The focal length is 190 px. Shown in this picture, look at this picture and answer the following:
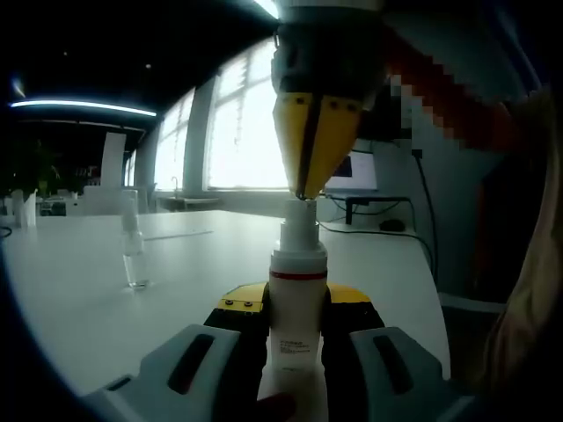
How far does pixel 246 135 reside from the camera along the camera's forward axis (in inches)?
69.96

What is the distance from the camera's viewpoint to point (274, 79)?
0.325 ft

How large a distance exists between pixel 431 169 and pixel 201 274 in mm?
1140

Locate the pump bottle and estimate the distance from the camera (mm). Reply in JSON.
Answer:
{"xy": [297, 303], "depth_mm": 80}

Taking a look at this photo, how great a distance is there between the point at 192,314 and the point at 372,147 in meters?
1.156

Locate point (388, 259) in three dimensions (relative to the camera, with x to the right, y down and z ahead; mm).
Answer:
(191, 104, 302)

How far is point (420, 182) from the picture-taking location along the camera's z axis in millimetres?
859

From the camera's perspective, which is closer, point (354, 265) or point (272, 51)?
point (354, 265)

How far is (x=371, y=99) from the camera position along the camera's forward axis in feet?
0.274

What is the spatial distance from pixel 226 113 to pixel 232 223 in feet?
5.927

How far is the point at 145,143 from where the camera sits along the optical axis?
12.635 ft

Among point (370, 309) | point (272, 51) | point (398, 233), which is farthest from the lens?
point (272, 51)

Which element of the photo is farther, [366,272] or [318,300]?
[366,272]

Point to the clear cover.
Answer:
(133, 251)

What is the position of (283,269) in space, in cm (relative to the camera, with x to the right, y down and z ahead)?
(-0.1, 3.0, 8.2)

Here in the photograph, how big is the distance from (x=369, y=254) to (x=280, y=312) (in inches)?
12.39

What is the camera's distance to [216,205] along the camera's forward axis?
6.060 feet

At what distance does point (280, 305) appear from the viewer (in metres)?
0.082

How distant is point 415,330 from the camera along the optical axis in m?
0.105

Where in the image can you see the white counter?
(79, 290)
